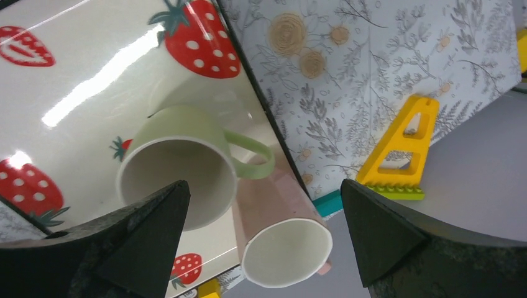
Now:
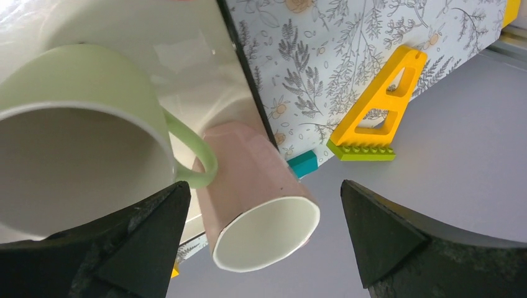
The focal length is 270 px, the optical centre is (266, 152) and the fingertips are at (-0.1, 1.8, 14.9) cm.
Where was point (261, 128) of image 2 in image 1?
[287, 167]
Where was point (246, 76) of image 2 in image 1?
[273, 127]
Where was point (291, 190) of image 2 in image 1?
[303, 214]
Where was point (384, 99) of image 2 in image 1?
[403, 141]
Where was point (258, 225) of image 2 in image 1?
[278, 244]
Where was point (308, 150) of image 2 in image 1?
[336, 189]
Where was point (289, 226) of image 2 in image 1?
[305, 246]
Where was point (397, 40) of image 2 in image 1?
[407, 91]
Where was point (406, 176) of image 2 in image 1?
[436, 214]
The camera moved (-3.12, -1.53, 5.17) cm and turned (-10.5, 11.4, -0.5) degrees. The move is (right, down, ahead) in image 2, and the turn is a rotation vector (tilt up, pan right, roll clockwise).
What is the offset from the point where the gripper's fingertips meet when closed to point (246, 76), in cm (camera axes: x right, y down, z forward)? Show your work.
Same point in image 1: (273, 127)
Lens distortion: small
Without the rotation = (273, 127) rotated by (10.5, -11.4, 0.5) degrees = (218, 75)
Shift in x = 218 − 246 = -28 px
Pixels from centre = 218 − 266 = -48 px
Depth = (focal length × move right − pixels from centre × move ahead) ÷ shift = (270 × (-3.12) − (-48) × 5.17) ÷ (-28) = (-842.4 − (-248.16)) ÷ (-28) = -594.24 ÷ (-28) = 21.2 cm
Right of the camera = (x − centre x) × depth ÷ focal length = (246 − 266) × 21.2 ÷ 270 = -1.6 cm
Down from the camera = (y − centre y) × depth ÷ focal length = (76 − 152) × 21.2 ÷ 270 = -6.0 cm
Offset = (right, down, depth) − fingertips = (-1.6, -6.0, 21.2) − (-0.1, 1.8, 14.9) = (-1.5, -7.8, 6.3) cm
Would the fingertips close on that exact spot? no
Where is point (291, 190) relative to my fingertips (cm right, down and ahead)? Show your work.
Same point in image 1: (303, 214)
Lens distortion: small
Without the rotation = (303, 214) rotated by (10.5, -11.4, 0.5) degrees = (248, 163)
Shift in x = 248 − 291 = -43 px
Pixels from centre = 248 − 266 = -18 px
Depth = (focal length × move right − pixels from centre × move ahead) ÷ shift = (270 × (-3.12) − (-18) × 5.17) ÷ (-43) = (-842.4 − (-93.06)) ÷ (-43) = -749.34 ÷ (-43) = 17.4 cm
Right of the camera = (x − centre x) × depth ÷ focal length = (291 − 266) × 17.4 ÷ 270 = 1.6 cm
Down from the camera = (y − centre y) × depth ÷ focal length = (190 − 152) × 17.4 ÷ 270 = 2.4 cm
Offset = (right, down, depth) − fingertips = (1.6, 2.4, 17.4) − (-0.1, 1.8, 14.9) = (1.7, 0.6, 2.5) cm
Would the fingertips close on that exact spot? no
